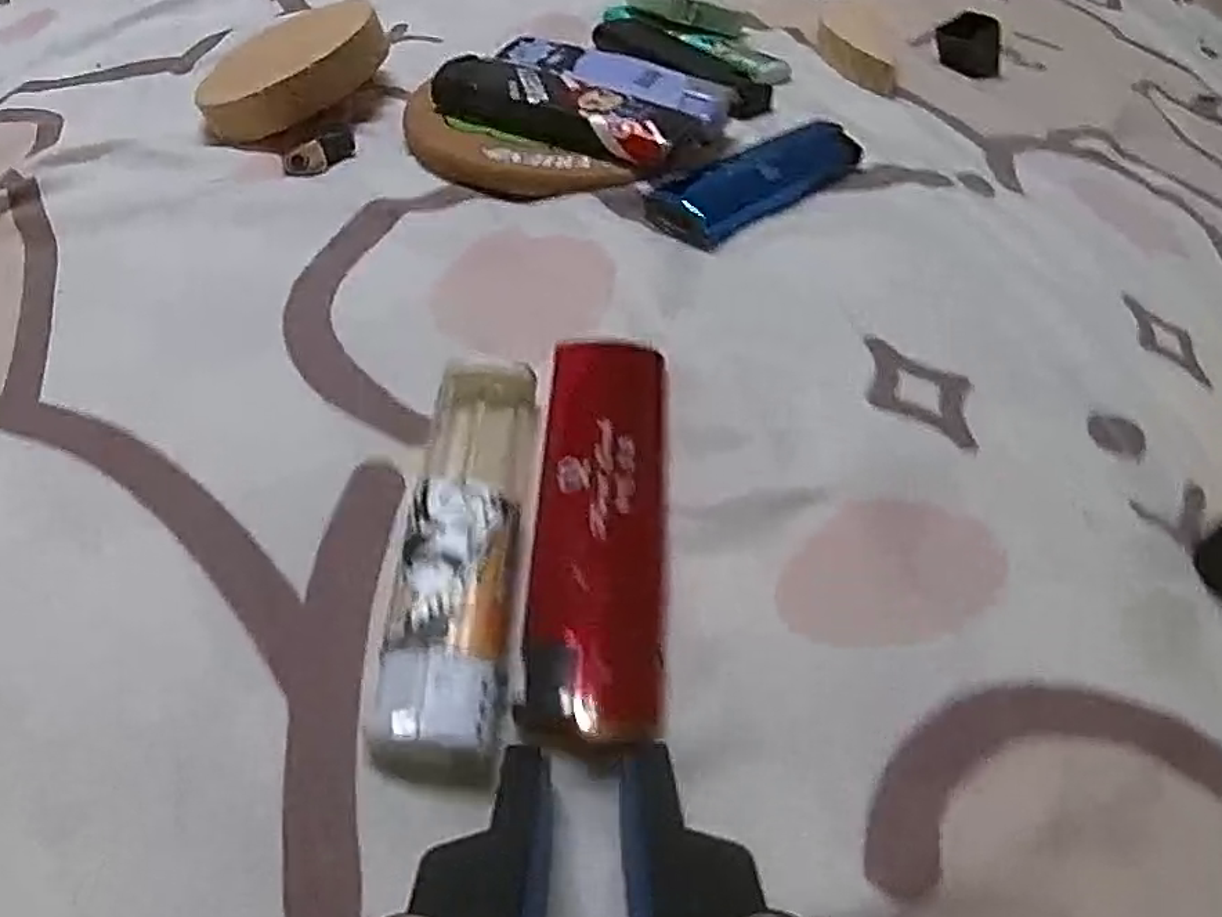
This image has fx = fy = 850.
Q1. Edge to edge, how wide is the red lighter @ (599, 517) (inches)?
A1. Approximately 0.8 inches

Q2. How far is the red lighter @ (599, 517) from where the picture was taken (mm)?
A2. Approximately 138 millimetres

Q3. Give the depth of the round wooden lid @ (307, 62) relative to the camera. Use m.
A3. Approximately 0.216 metres

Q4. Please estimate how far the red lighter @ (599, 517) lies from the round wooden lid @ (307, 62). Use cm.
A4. Approximately 18.4 centimetres

